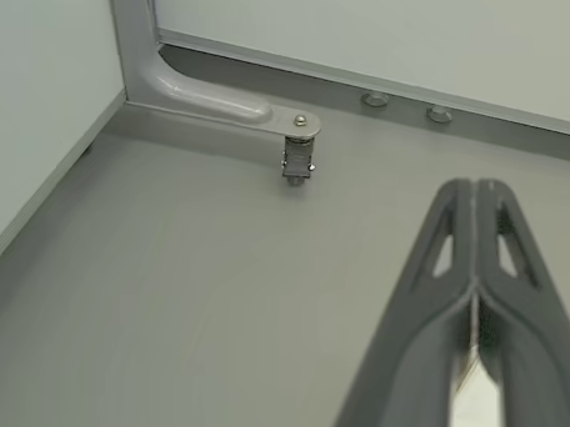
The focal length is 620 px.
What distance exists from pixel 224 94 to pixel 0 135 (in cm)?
24.1

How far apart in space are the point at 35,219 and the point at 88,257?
0.251 feet

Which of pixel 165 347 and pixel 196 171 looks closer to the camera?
pixel 165 347

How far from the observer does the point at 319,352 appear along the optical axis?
0.59 m

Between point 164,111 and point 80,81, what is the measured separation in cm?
10.5

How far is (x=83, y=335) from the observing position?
60.8 centimetres

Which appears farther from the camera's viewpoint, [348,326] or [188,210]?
[188,210]

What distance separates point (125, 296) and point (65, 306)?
0.05 metres

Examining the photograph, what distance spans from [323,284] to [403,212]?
140 mm

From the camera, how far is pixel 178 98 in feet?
2.30

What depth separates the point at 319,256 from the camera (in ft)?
2.21

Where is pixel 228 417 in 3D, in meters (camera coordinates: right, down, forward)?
(-0.043, 0.171, 0.555)

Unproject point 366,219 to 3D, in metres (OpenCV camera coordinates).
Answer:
(0.094, 0.007, 0.709)

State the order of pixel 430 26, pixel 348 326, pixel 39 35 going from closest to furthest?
pixel 39 35 → pixel 348 326 → pixel 430 26

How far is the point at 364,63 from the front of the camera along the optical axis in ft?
2.49

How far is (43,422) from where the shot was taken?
21.85 inches

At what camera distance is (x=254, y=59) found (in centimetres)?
79.8

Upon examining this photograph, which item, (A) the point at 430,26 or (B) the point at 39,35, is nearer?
(B) the point at 39,35

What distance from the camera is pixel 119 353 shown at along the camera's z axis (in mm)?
596

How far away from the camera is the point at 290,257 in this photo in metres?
0.67

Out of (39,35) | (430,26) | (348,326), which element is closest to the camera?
(39,35)

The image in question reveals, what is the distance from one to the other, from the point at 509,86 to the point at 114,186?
0.47 m

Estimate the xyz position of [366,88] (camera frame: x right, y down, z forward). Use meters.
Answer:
(0.103, -0.161, 0.780)
